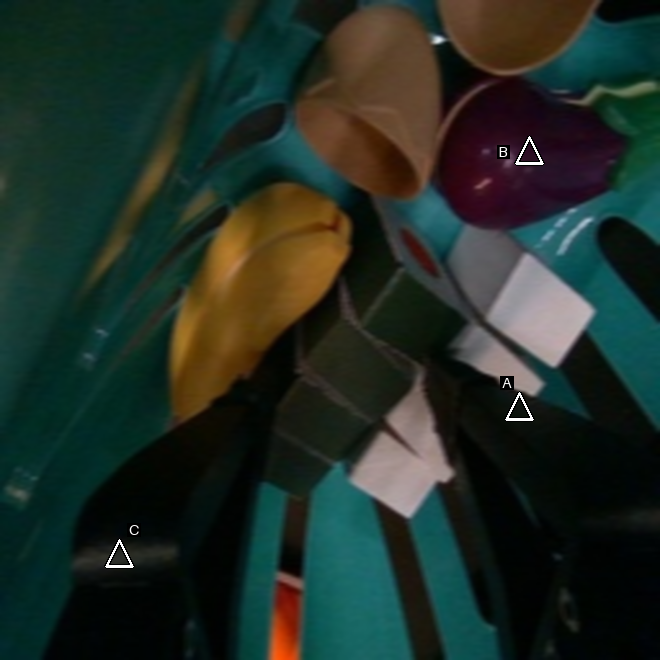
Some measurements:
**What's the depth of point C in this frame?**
Roughly 69mm from the viewpoint.

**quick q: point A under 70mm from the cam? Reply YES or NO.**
NO

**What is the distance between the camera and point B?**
It's 116mm away.

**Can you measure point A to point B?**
Around 56mm.

